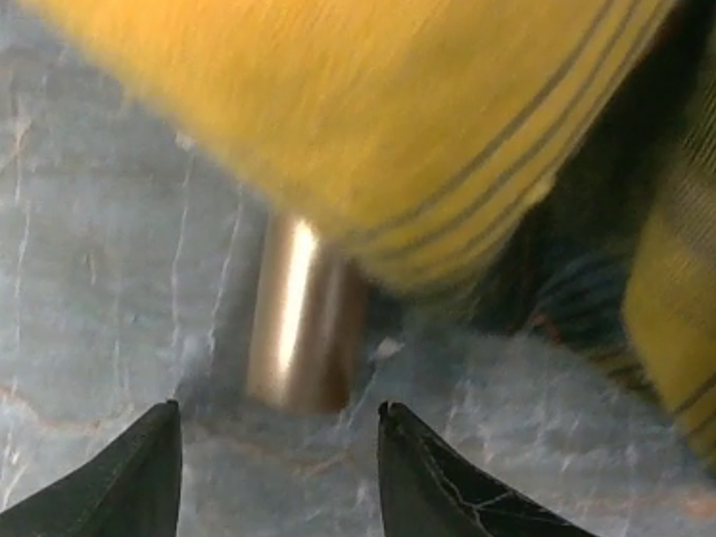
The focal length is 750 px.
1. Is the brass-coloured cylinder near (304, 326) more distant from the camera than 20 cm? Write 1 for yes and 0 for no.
0
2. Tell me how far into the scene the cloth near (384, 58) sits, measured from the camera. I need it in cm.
5.8 cm from the camera.
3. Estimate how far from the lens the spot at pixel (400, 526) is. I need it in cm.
About 12.2 cm from the camera.
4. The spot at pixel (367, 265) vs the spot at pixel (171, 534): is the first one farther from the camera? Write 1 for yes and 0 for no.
0
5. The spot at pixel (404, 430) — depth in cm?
Depth: 12.6 cm.
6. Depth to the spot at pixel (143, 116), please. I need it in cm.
It's 14.2 cm away.
